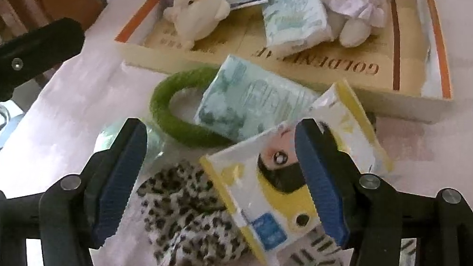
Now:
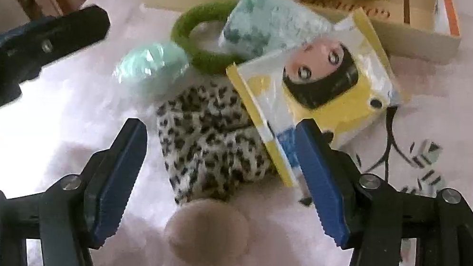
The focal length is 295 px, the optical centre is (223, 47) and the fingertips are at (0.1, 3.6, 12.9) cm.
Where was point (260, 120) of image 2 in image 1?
[234, 208]
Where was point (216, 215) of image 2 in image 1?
out of view
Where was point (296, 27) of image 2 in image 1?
[274, 104]
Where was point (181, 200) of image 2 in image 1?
out of view
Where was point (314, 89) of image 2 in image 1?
[290, 173]
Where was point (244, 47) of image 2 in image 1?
[219, 129]
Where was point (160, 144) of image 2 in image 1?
[143, 221]
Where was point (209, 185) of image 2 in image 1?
out of view
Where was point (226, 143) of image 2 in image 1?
[204, 226]
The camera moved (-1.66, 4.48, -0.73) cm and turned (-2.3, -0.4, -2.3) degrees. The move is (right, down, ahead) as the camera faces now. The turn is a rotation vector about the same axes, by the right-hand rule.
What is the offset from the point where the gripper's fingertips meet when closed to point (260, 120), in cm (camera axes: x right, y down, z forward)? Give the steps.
Same point in image 1: (234, 208)
Lens distortion: too large to triangulate
Estimated depth ≈ 15.9 cm
Right of the camera ≈ 2.1 cm
Down from the camera ≈ 4.1 cm
From the fingertips = (right, down, depth) - fingertips = (2.1, 4.1, 15.9) - (0.1, 3.6, 12.9) = (2.0, 0.5, 3.0) cm
Between the fingers? no
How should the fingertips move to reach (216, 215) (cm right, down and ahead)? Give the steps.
Same point in image 1: out of view, so can't triangulate
Estimated depth ≈ 12.3 cm
Right of the camera ≈ -0.3 cm
Down from the camera ≈ 8.0 cm
From the fingertips = (right, down, depth) - fingertips = (-0.3, 8.0, 12.3) - (0.1, 3.6, 12.9) = (-0.4, 4.4, -0.6) cm
Between the fingers? no
